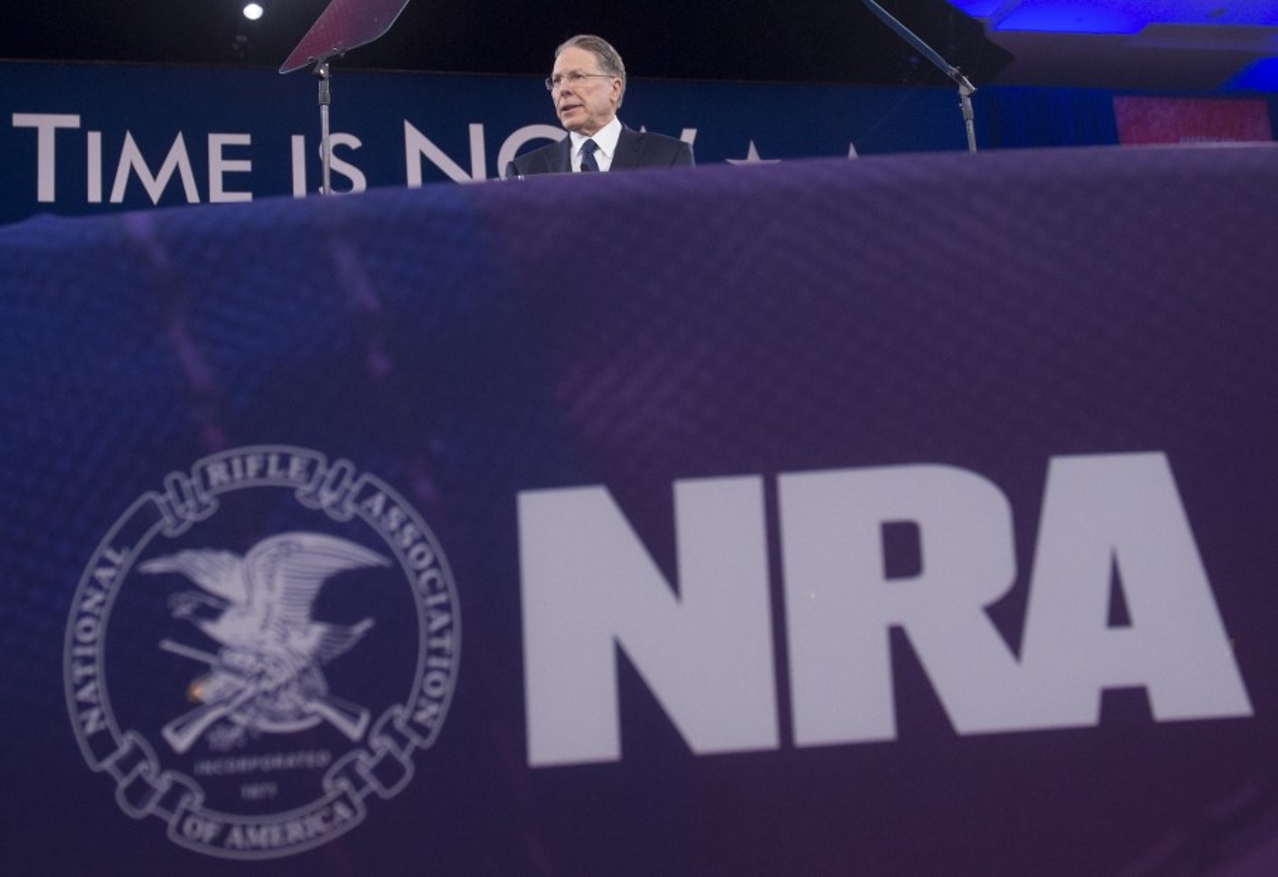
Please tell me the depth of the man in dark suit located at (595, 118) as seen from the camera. about 457.6 centimeters
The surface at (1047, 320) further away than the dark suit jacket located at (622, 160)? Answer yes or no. no
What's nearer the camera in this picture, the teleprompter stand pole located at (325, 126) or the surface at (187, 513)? the surface at (187, 513)
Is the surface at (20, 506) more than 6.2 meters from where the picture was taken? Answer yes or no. no
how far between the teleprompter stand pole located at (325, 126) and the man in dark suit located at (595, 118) about 65.9 centimeters
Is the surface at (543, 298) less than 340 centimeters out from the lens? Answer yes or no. yes
